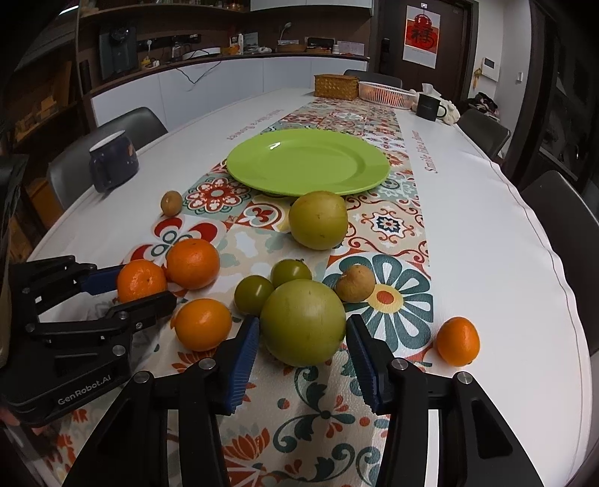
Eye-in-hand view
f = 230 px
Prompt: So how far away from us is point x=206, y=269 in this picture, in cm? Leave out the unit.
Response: 15.3

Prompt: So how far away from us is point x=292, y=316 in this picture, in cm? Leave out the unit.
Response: 11.1

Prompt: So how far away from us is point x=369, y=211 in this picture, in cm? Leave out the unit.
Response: 24.0

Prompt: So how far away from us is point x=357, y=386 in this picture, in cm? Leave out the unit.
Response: 12.5

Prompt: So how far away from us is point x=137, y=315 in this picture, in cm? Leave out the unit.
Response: 10.6

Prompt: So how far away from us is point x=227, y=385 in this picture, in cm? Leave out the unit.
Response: 6.7

